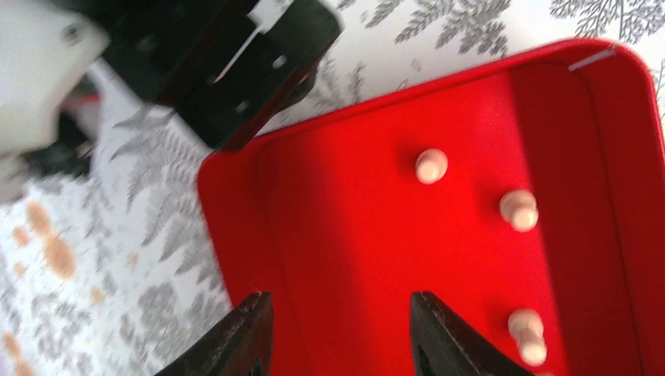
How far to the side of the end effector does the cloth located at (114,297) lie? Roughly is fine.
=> left 20 cm
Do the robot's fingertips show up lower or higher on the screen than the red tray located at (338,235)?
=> lower
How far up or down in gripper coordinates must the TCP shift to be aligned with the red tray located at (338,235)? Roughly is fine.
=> down 4 cm
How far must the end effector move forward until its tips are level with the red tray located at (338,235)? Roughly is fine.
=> around 11 cm
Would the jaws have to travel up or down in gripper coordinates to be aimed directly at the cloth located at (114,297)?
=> down
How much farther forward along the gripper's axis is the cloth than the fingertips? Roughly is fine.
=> around 15 cm
